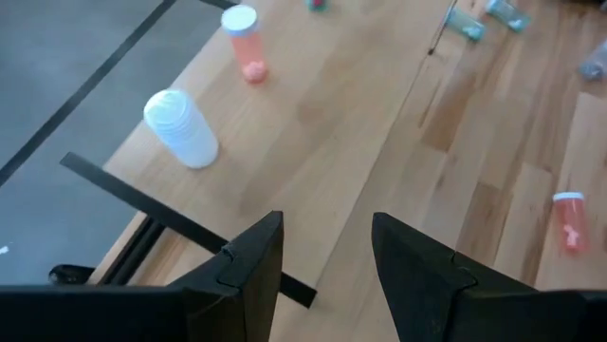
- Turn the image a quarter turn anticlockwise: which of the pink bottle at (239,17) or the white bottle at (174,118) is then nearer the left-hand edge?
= the pink bottle
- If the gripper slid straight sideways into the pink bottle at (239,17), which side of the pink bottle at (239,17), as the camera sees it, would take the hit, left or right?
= right
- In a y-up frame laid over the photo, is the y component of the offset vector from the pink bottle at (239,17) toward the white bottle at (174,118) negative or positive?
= negative
